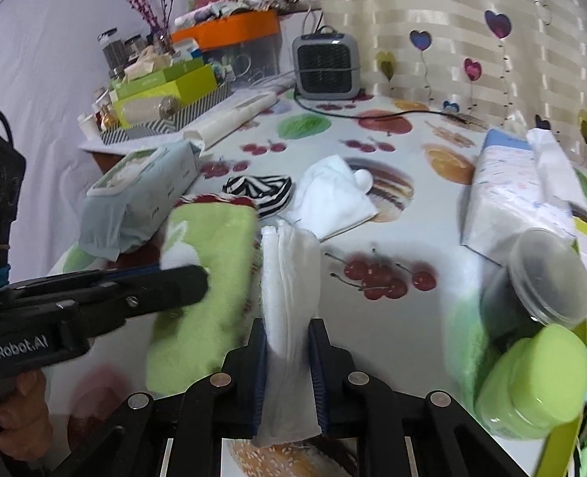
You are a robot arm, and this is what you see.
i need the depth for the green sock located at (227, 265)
The distance between the lens and the green sock located at (227, 265) is 122 mm.
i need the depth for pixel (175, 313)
The distance between the lens and pixel (175, 313) is 119 mm.
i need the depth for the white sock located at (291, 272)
The distance between the lens and the white sock located at (291, 272) is 114 mm.
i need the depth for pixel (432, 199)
The distance between the lens and pixel (432, 199) is 237 mm.
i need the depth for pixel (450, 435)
The distance between the lens and pixel (450, 435) is 46 mm.
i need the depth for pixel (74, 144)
The distance between the lens and pixel (74, 144) is 746 mm.
